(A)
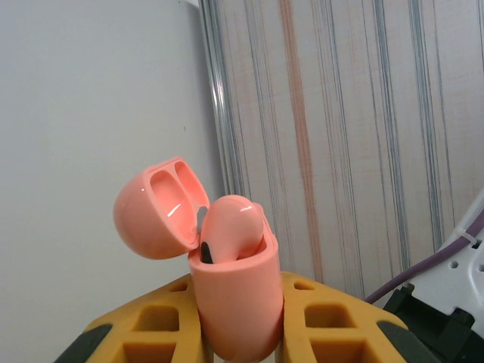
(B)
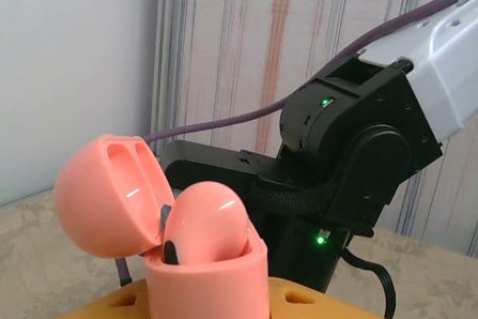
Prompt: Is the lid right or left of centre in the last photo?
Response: Left.

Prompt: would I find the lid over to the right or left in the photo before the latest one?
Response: Left.

